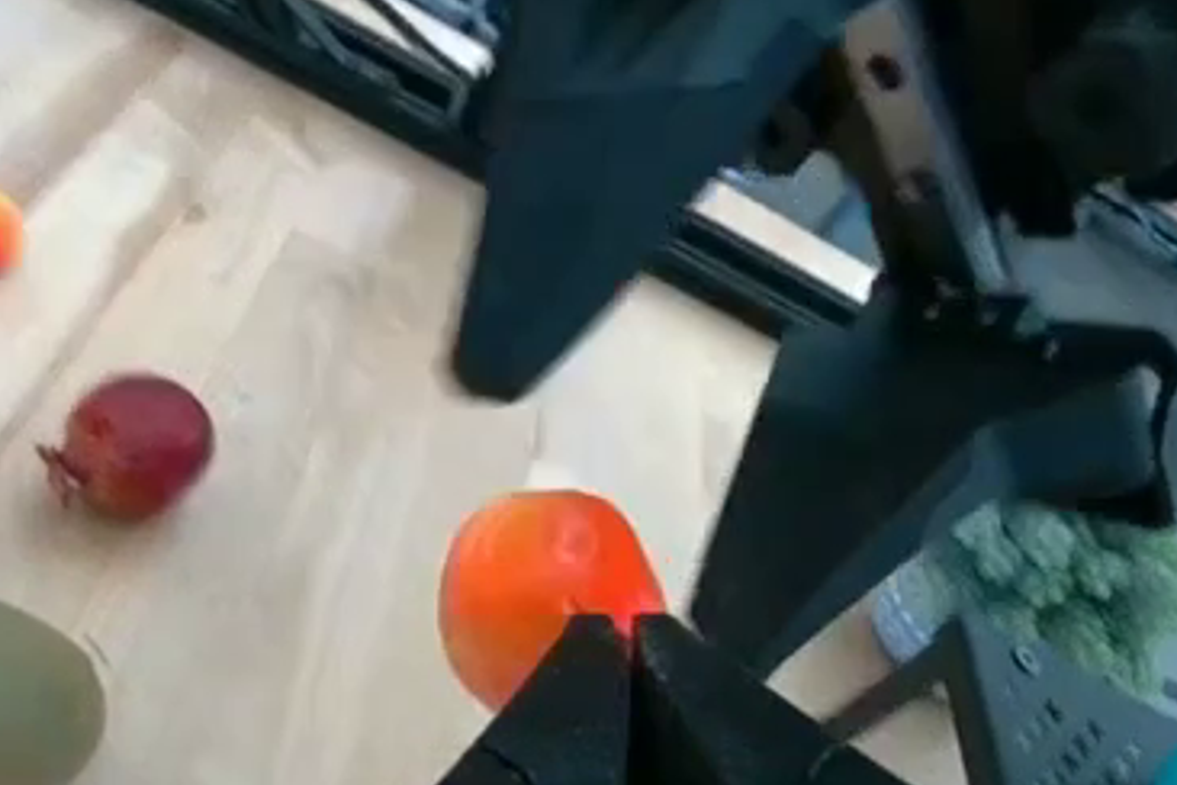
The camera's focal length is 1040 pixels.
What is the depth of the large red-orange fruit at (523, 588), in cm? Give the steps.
True span ≈ 2.7 cm
Opposite edges: (442, 635), (632, 528)
Span in pixels = √((632 - 442)² + (635 - 528)²) = 218 px
Distance from the camera = focal length × true span / span in pixels = 1040 × 2.7 / 218 = 12.9 cm
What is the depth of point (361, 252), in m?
0.51
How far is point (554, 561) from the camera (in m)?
0.12
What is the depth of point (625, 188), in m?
0.11
